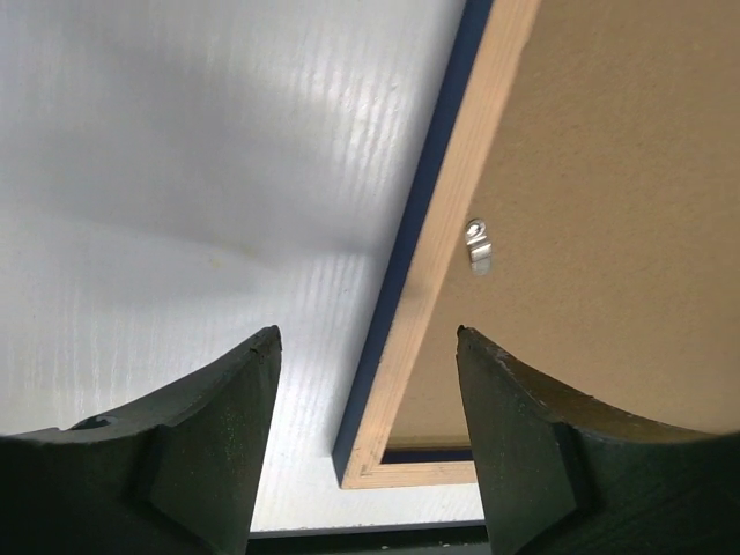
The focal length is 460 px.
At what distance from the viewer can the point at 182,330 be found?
0.522 feet

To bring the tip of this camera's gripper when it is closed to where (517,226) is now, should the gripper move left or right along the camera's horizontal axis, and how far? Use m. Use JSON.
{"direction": "right", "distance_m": 0.056}

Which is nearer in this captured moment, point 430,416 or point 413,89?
point 413,89

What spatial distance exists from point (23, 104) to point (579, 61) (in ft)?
0.54

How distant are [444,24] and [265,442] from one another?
0.13 m

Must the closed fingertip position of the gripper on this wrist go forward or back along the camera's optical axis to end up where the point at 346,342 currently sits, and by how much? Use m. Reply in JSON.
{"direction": "forward", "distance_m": 0.030}

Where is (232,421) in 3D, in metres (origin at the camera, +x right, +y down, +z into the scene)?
(-0.031, 0.030, 0.099)

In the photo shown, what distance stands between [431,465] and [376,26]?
6.80 inches

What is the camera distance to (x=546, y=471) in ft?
0.25

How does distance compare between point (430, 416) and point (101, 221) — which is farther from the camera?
point (430, 416)

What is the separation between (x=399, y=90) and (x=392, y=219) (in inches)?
1.65

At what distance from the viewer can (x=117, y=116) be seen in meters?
0.12

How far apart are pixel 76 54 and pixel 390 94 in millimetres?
86

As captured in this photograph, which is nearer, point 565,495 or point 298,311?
point 565,495

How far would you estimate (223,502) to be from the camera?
9.4 cm

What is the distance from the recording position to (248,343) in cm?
12.7

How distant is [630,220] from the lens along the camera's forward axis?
0.604 ft

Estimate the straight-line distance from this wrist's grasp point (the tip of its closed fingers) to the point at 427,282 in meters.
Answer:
0.03

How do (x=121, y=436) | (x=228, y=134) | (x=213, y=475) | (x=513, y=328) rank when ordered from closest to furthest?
(x=121, y=436), (x=213, y=475), (x=228, y=134), (x=513, y=328)

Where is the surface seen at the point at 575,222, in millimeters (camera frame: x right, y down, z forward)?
(80, -24, 177)

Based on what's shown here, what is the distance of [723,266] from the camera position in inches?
8.46

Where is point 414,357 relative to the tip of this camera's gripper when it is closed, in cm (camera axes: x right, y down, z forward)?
(1.7, 1.0, 2.1)

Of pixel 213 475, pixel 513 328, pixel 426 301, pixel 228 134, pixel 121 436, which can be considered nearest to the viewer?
pixel 121 436

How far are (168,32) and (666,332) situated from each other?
0.795ft

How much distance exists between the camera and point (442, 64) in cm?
14.0

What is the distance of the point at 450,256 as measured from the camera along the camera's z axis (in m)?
0.16

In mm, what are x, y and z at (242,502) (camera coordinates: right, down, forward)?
(-31, 52, 107)
